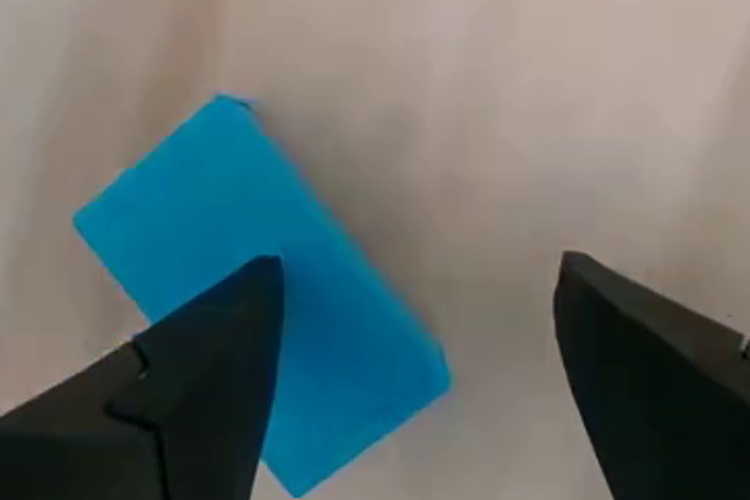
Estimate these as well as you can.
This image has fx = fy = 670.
The horizontal and vertical correction to target the light blue block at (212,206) is 34 mm left and 14 mm up.
